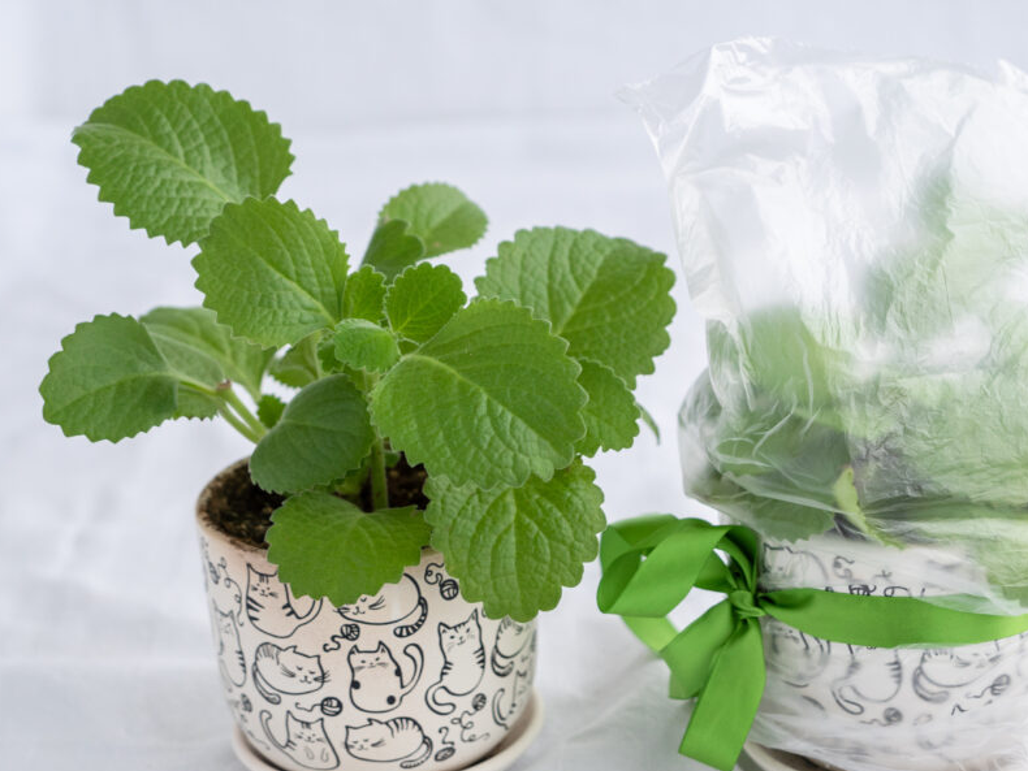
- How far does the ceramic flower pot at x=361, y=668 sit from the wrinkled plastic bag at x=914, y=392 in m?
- 0.190 metres
